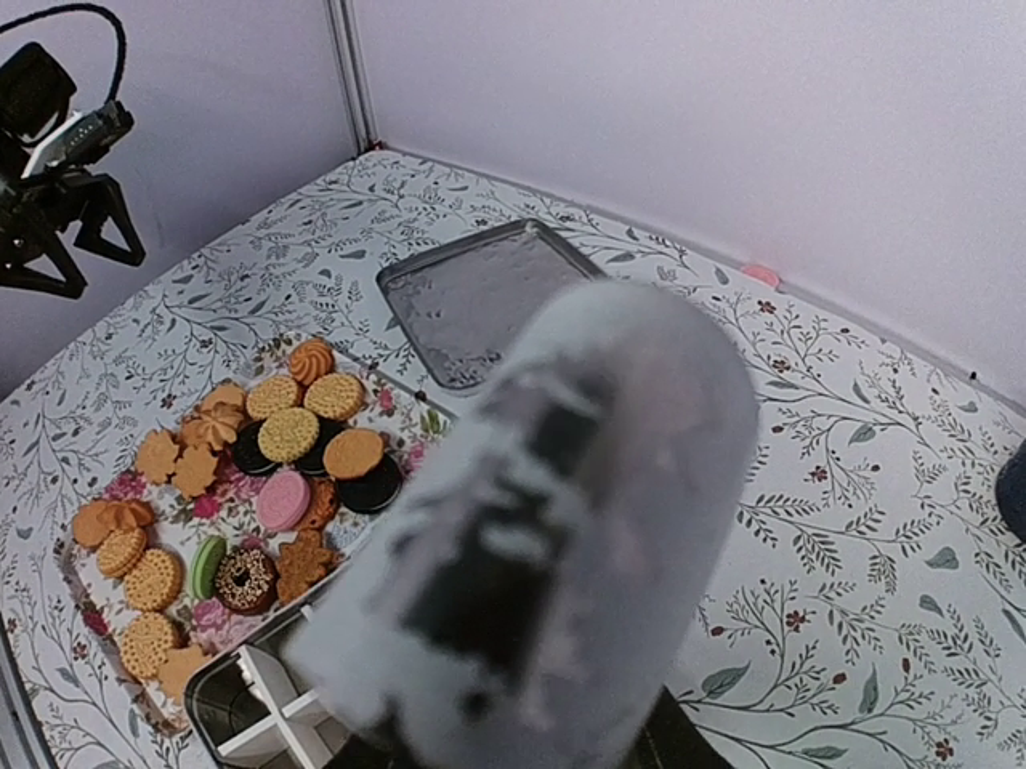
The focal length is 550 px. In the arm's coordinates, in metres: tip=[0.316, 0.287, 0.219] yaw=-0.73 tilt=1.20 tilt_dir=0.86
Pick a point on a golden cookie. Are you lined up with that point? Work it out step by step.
Golden cookie: at (290, 431)
Spot straight below the gripper: (543, 751)
Error right in the image ≈ -0.173 m
Error up in the image ≈ 0.205 m
Image right, in the arm's axes = (cos(yaw), sin(yaw)) = (cos(-0.73), sin(-0.73)) = (0.745, -0.667)
Image up, in the arm's axes = (-sin(yaw), cos(yaw)) = (0.667, 0.745)
Move = error right · image right + error up · image up = -0.173 · (0.745, -0.667) + 0.205 · (0.667, 0.745) = (0.008, 0.268) m
Goal = tip + move = (0.316, 0.287) + (0.008, 0.268) = (0.324, 0.555) m
Distance to move = √(0.008² + 0.268²) = 0.268 m
Lined up (within 0.02 m)? 0.268 ≥ 0.02, so no
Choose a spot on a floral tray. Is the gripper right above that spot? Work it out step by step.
Floral tray: at (396, 412)
Spot straight below the gripper: (543, 751)
Error right in the image ≈ -0.102 m
Error up in the image ≈ 0.238 m
Image right, in the arm's axes = (cos(yaw), sin(yaw)) = (cos(-0.73), sin(-0.73)) = (0.745, -0.667)
Image up, in the arm's axes = (-sin(yaw), cos(yaw)) = (0.667, 0.745)
Move = error right · image right + error up · image up = -0.102 · (0.745, -0.667) + 0.238 · (0.667, 0.745) = (0.083, 0.245) m
Goal = tip + move = (0.316, 0.287) + (0.083, 0.245) = (0.399, 0.532) m
Distance to move = √(0.083² + 0.245²) = 0.259 m
Lined up (within 0.02 m)? 0.259 ≥ 0.02, so no
